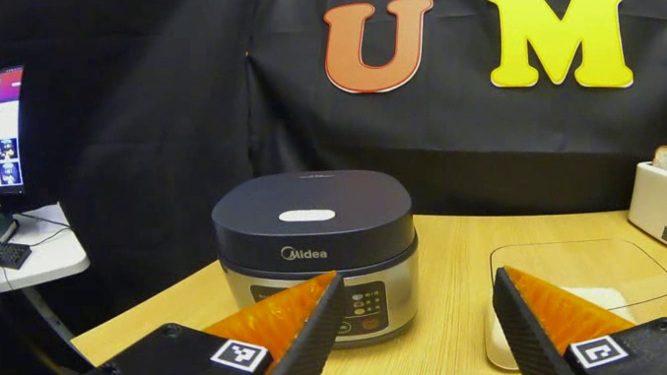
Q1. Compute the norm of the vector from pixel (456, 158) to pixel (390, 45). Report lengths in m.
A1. 0.359 m

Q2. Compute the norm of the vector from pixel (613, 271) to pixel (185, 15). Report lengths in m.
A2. 1.211 m

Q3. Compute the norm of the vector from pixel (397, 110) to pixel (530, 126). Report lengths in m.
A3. 0.310 m

